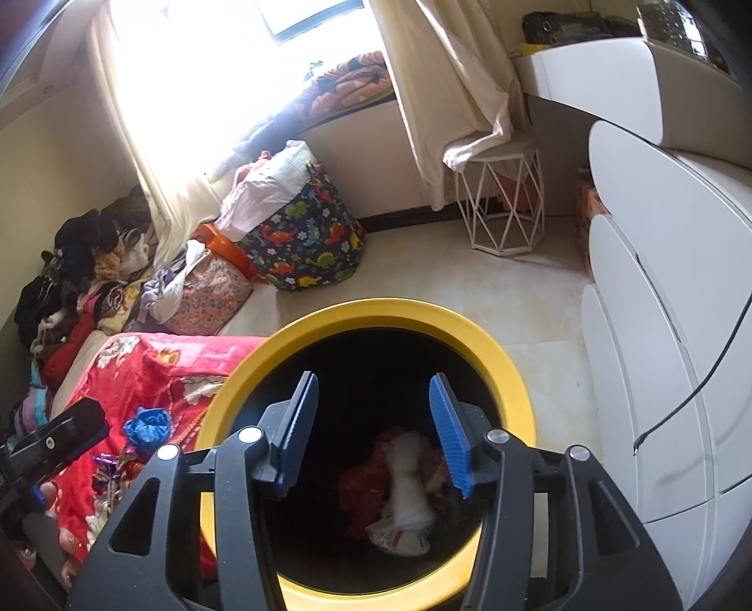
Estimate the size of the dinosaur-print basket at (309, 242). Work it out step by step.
Actual size ≈ 49.2 cm
Edge pixels: (272, 284), (343, 203)
Size in pixels = √((343 − 272)² + (284 − 203)²) = 108 px
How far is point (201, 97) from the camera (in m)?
1.262
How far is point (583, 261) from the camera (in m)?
0.825
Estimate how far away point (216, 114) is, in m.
1.352
